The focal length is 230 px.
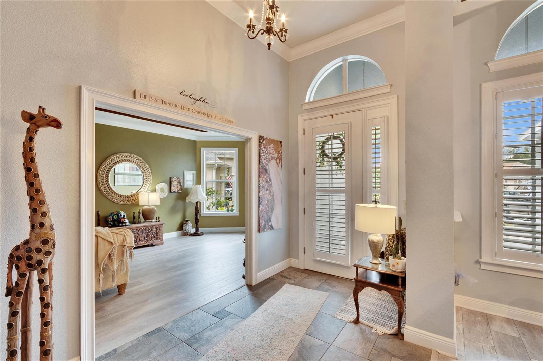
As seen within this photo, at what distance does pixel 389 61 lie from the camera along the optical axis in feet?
10.1

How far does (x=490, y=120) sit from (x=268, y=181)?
266 cm

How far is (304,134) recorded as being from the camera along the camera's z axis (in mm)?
3814

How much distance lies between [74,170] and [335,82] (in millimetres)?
3449

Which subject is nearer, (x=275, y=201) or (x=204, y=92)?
(x=204, y=92)

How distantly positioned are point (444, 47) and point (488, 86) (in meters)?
1.09

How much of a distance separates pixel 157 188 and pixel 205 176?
4.79 ft

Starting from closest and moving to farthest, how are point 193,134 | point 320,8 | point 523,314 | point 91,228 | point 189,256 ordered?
point 91,228 → point 523,314 → point 320,8 → point 189,256 → point 193,134

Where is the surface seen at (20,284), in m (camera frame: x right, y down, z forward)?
(-1.24, 0.52, 1.16)

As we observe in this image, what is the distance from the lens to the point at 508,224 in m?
2.42

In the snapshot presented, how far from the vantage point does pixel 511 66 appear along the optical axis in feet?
7.87

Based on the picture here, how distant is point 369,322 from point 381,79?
2.99m

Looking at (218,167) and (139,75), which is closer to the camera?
(139,75)

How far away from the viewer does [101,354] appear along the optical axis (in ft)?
6.20

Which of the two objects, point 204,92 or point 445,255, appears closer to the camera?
point 445,255

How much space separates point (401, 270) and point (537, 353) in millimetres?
1125

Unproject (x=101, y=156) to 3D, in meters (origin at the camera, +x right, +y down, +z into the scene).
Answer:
(-3.80, -0.53, 5.24)

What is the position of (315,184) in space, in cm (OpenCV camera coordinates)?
(69, 6, 368)

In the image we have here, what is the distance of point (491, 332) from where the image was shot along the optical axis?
217cm

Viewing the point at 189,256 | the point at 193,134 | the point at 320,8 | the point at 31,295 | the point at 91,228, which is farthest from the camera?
the point at 193,134

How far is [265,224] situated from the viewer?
3.38 meters

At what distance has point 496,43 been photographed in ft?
8.12

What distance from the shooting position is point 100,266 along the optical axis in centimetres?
267
